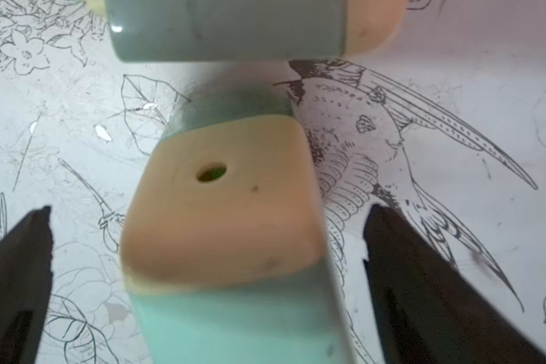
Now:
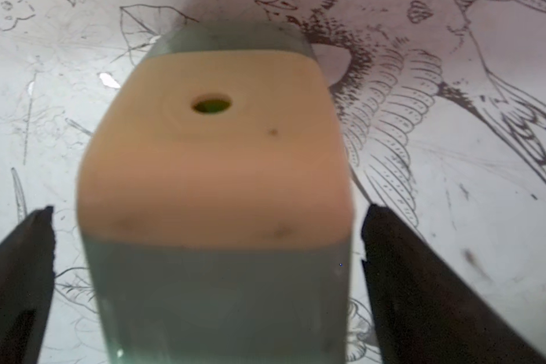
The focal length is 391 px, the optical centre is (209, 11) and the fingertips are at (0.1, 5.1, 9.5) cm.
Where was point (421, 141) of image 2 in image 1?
[355, 229]
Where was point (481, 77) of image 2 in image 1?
[408, 185]
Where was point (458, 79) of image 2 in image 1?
[389, 183]
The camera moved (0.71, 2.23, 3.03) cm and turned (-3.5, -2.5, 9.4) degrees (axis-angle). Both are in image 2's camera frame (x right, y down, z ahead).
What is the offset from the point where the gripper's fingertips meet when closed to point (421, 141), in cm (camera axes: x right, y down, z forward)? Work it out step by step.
In image 1: (355, 229)
Lens distortion: small, but non-square pixels can throw off triangulation
Depth by eye ~ 14.4 cm
Right of the camera ~ 7.9 cm
Down from the camera ~ 4.5 cm
From the fingertips = (right, down, depth) - fingertips = (7.9, 4.5, 14.4) - (0.1, 5.1, 9.5) = (7.8, -0.6, 4.9) cm
If I closed now, would that point be between the fingertips? no
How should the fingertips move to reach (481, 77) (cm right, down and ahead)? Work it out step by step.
In image 1: (408, 185)
Lens distortion: small, but non-square pixels can throw off triangulation
Depth by eye ~ 13.5 cm
Right of the camera ~ 9.4 cm
Down from the camera ~ 2.1 cm
From the fingertips = (right, down, depth) - fingertips = (9.4, 2.1, 13.5) - (0.1, 5.1, 9.5) = (9.3, -3.0, 4.0) cm
If I closed now, would that point be between the fingertips? no
